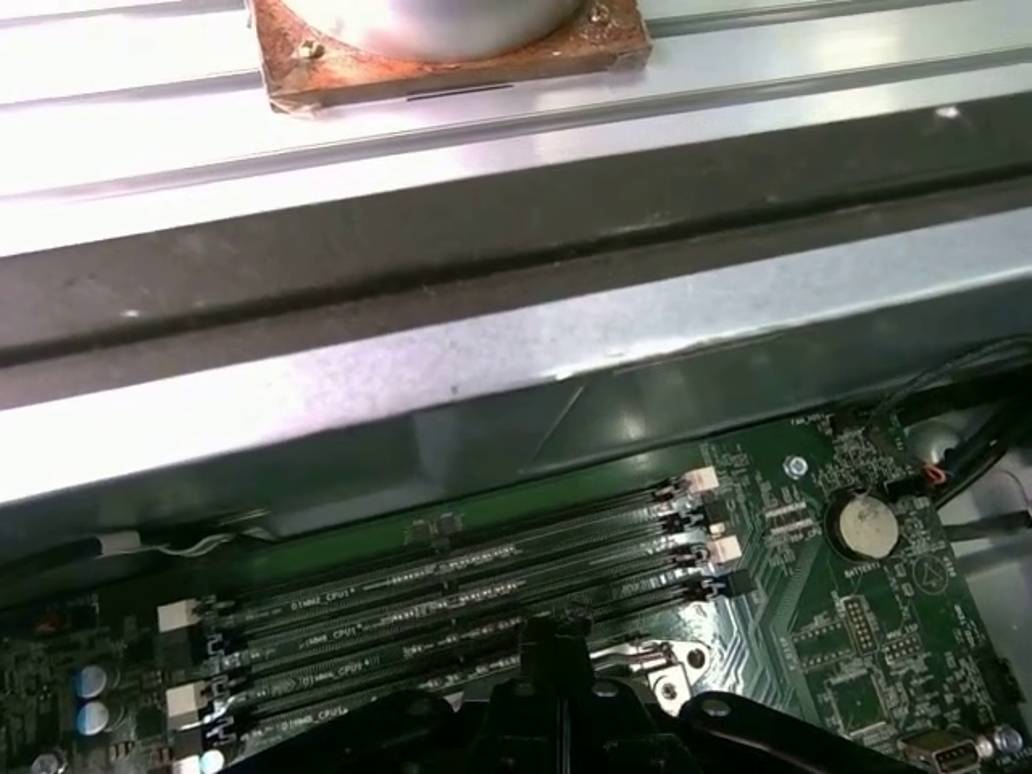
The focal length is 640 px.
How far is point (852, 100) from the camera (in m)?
0.275
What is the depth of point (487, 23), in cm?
24.5
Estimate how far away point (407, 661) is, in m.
0.182
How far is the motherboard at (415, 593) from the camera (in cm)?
19.5
